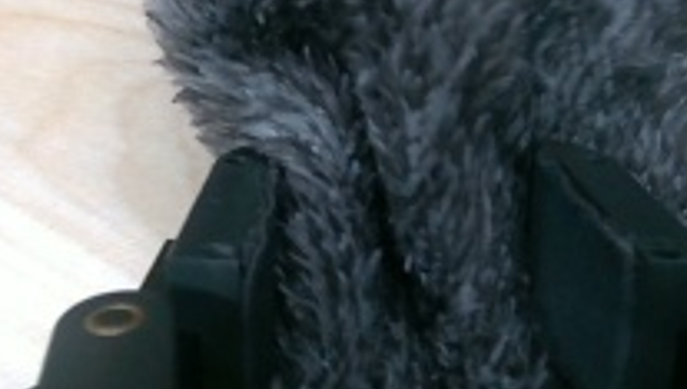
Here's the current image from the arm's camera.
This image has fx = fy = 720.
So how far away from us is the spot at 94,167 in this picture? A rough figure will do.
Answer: 142 millimeters or so.
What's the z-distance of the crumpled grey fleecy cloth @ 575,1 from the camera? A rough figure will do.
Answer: Around 104 millimeters.
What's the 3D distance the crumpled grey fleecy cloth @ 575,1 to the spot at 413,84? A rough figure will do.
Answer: Approximately 32 millimeters.
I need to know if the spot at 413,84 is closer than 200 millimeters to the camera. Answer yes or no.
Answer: yes
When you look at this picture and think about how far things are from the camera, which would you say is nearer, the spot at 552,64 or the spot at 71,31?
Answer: The spot at 552,64 is closer to the camera.
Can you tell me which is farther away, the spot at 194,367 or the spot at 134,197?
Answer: The spot at 134,197, it's more distant.
